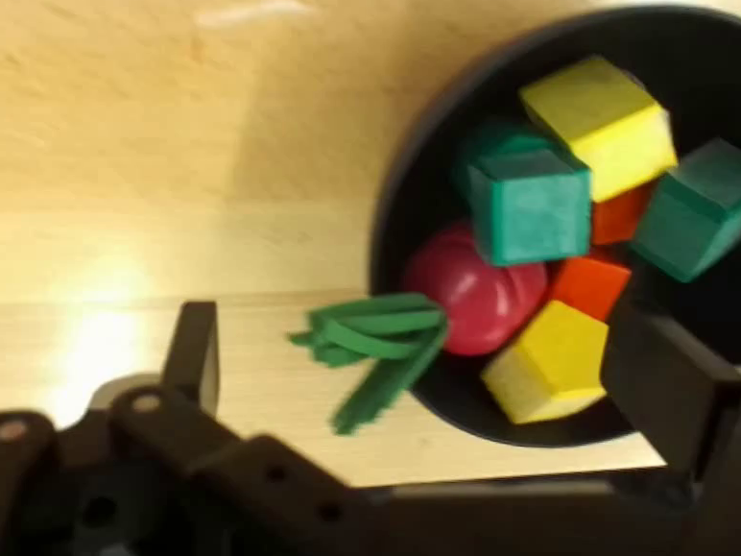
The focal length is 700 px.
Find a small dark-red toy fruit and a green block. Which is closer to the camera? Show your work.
Small dark-red toy fruit: at (475, 288), depth ≈ 26.8 cm
Green block: at (533, 207), depth ≈ 24.0 cm
Compare the depths: 24.0 < 26.8
Closer: green block
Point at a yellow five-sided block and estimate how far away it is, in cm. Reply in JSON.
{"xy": [552, 361], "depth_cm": 27.3}
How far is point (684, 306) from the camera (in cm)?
30.5
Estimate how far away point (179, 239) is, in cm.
30.1
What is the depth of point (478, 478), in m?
0.391
